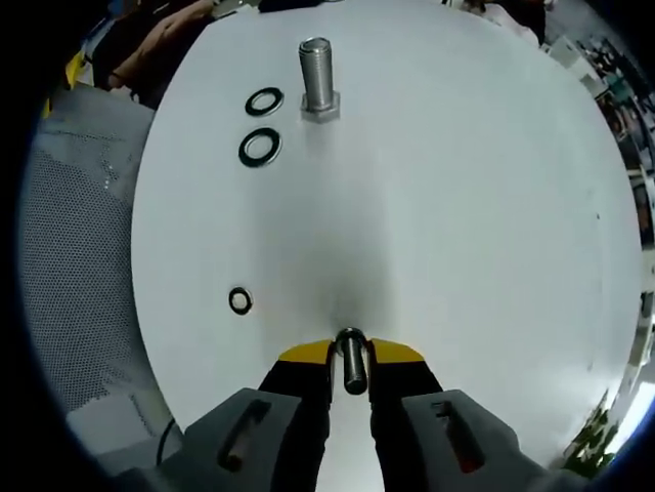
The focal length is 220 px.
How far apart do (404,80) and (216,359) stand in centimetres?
29.6

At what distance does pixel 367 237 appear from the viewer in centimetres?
14.2

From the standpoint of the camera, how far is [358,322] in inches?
5.36

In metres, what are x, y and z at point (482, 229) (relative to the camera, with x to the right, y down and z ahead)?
(0.109, -0.012, 0.142)

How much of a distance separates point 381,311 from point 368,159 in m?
0.106

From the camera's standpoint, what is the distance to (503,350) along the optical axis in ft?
0.434

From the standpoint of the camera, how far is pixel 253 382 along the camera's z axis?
5.15 inches

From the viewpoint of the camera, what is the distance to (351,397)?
5.14 inches

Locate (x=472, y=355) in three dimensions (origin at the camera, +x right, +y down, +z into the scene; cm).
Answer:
(10.3, 8.7, 13.3)

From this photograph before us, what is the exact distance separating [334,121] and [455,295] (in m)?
0.160

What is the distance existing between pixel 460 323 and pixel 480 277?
3.8cm

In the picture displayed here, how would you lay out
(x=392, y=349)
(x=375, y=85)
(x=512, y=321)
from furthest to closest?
1. (x=375, y=85)
2. (x=512, y=321)
3. (x=392, y=349)

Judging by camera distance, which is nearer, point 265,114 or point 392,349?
point 392,349

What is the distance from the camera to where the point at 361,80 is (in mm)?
156

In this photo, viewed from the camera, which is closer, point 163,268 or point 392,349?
point 392,349

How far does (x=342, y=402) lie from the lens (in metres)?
0.130

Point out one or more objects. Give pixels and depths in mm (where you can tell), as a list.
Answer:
- threaded stud [317, 74]: 105 mm
- smaller ring [241, 300]

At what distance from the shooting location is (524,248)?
141 mm
